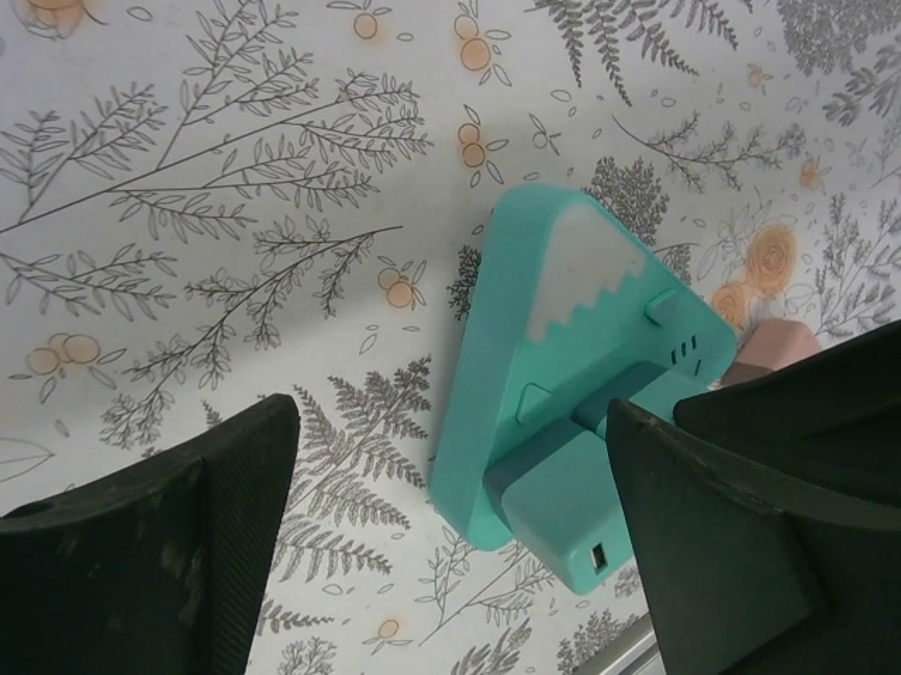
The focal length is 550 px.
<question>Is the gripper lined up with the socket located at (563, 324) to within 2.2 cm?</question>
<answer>no</answer>
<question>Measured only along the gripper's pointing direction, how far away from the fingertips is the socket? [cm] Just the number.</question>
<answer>4.6</answer>
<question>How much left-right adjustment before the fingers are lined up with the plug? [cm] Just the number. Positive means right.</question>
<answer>3.5</answer>
